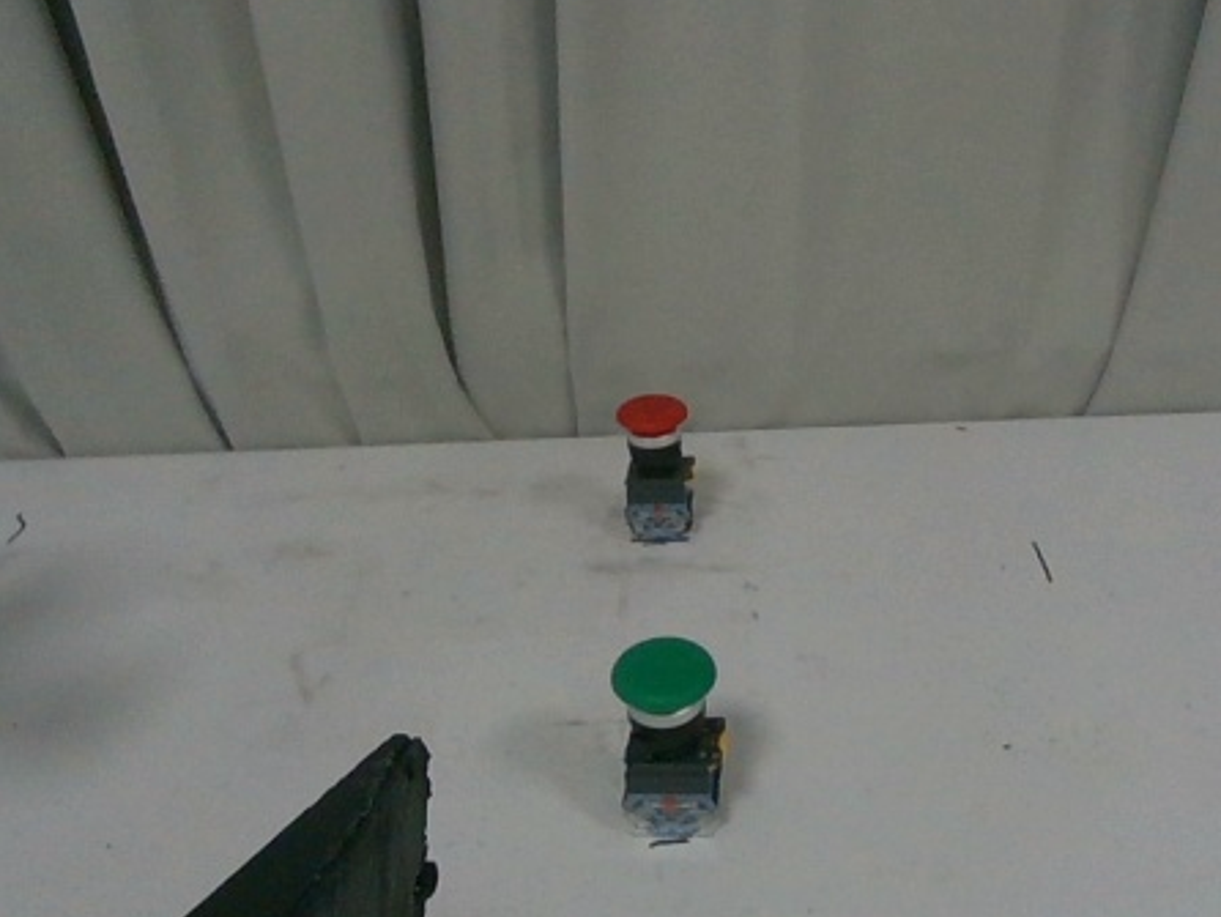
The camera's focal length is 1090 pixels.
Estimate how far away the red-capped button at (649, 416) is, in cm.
57.7
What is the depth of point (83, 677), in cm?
52.1
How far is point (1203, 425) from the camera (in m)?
0.716
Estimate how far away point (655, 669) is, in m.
0.397
